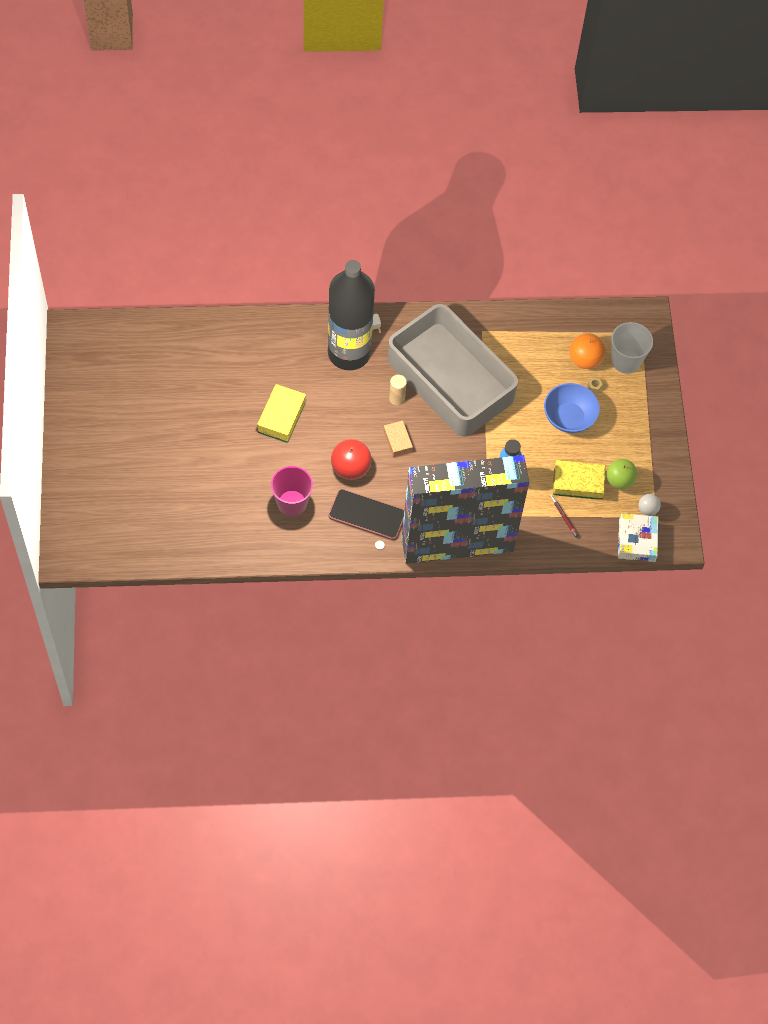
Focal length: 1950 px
**I want to know how far the sponge seen at [579, 479] is from the camera. (Unit: metres)**
3.82 m

**Depth to the cylinder seen at [397, 389], please. (Unit: metres)**
3.85 m

**I'd like the distance from the camera to the phone seen at [367, 514]. (Unit: metres)**
3.79 m

**What's the depth to the ball seen at [649, 504], in metres?**
3.79 m

**What distance is point [549, 410] from the camera at, in metres?**
3.90 m

**Find the difference in distance from the camera, point [105, 602] versus point [376, 505]. (Unit: metres)**
0.58 m

**So how far away from us is point [576, 413] in this picture, in metres?**
3.91 m

